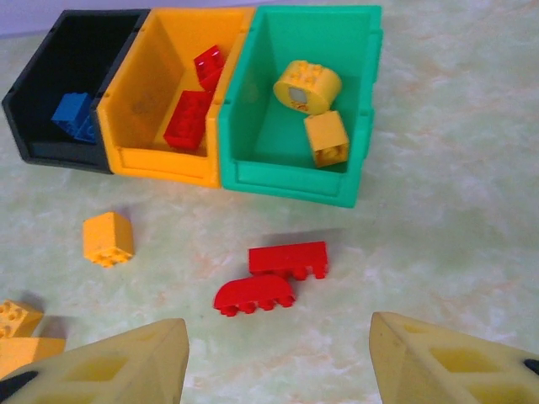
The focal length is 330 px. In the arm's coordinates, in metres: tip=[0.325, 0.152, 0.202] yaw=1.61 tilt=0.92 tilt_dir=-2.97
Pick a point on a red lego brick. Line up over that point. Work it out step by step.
Red lego brick: pixel (295, 260)
Where the gripper would land: (321, 354)
Offset right in the image ≈ -0.012 m
Offset up in the image ≈ 0.068 m
Image right, in the arm's axes = (cos(yaw), sin(yaw)) = (cos(1.61), sin(1.61)) = (-0.039, 0.999)
Image up, in the arm's axes = (-sin(yaw), cos(yaw)) = (-0.999, -0.039)
Move = offset right × image right + offset up × image up = -0.012 × (-0.039, 0.999) + 0.068 × (-0.999, -0.039) = (-0.067, -0.015) m
Goal = tip + move = (0.325, 0.152) + (-0.067, -0.015) = (0.258, 0.137) m
Distance to move = √((-0.067)² + (-0.015)²) = 0.069 m
Lined up to begin with (within 0.02 m)? 0.069 ≥ 0.02, so no
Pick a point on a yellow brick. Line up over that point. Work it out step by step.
Yellow brick: pixel (19, 319)
Where the gripper would land: (321, 354)
Offset right in the image ≈ -0.266 m
Offset up in the image ≈ 0.034 m
Image right, in the arm's axes = (cos(yaw), sin(yaw)) = (cos(1.61), sin(1.61)) = (-0.039, 0.999)
Image up, in the arm's axes = (-sin(yaw), cos(yaw)) = (-0.999, -0.039)
Move = offset right × image right + offset up × image up = -0.266 × (-0.039, 0.999) + 0.034 × (-0.999, -0.039) = (-0.024, -0.267) m
Goal = tip + move = (0.325, 0.152) + (-0.024, -0.267) = (0.301, -0.115) m
Distance to move = √((-0.024)² + (-0.267)²) = 0.268 m
Lined up to begin with (within 0.02 m)? 0.268 ≥ 0.02, so no
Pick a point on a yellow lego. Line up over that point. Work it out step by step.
Yellow lego: pixel (107, 233)
Where the gripper would land: (321, 354)
Offset right in the image ≈ -0.184 m
Offset up in the image ≈ 0.104 m
Image right, in the arm's axes = (cos(yaw), sin(yaw)) = (cos(1.61), sin(1.61)) = (-0.039, 0.999)
Image up, in the arm's axes = (-sin(yaw), cos(yaw)) = (-0.999, -0.039)
Move = offset right × image right + offset up × image up = -0.184 × (-0.039, 0.999) + 0.104 × (-0.999, -0.039) = (-0.097, -0.188) m
Goal = tip + move = (0.325, 0.152) + (-0.097, -0.188) = (0.228, -0.036) m
Distance to move = √((-0.097)² + (-0.188)²) = 0.212 m
Lined up to begin with (within 0.02 m)? 0.212 ≥ 0.02, so no
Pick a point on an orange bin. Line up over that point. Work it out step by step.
Orange bin: pixel (136, 108)
Where the gripper would land: (321, 354)
Offset right in the image ≈ -0.165 m
Offset up in the image ≈ 0.233 m
Image right, in the arm's axes = (cos(yaw), sin(yaw)) = (cos(1.61), sin(1.61)) = (-0.039, 0.999)
Image up, in the arm's axes = (-sin(yaw), cos(yaw)) = (-0.999, -0.039)
Move = offset right × image right + offset up × image up = -0.165 × (-0.039, 0.999) + 0.233 × (-0.999, -0.039) = (-0.226, -0.174) m
Goal = tip + move = (0.325, 0.152) + (-0.226, -0.174) = (0.099, -0.022) m
Distance to move = √((-0.226)² + (-0.174)²) = 0.285 m
Lined up to begin with (within 0.02 m)? 0.285 ≥ 0.02, so no
